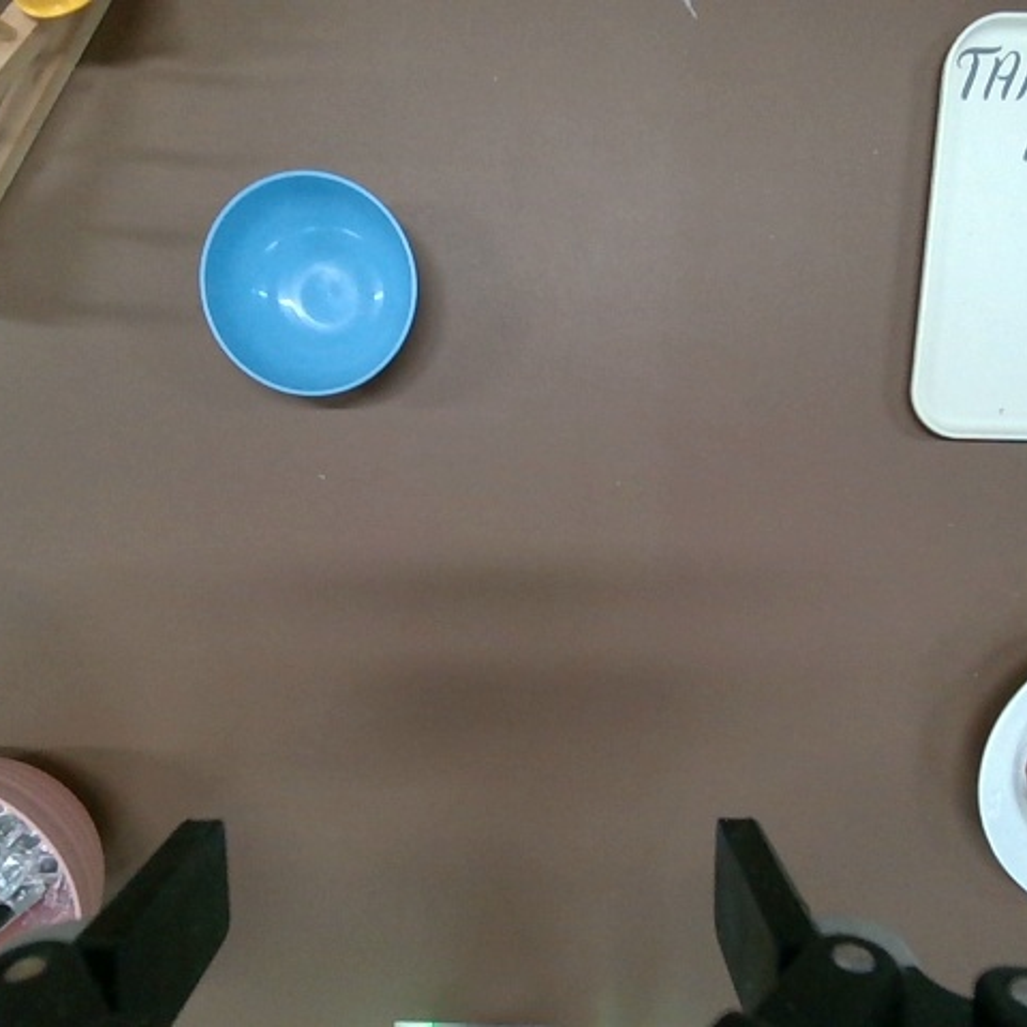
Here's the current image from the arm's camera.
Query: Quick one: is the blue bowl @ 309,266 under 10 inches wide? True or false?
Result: True
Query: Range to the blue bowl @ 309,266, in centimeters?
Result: 54.4
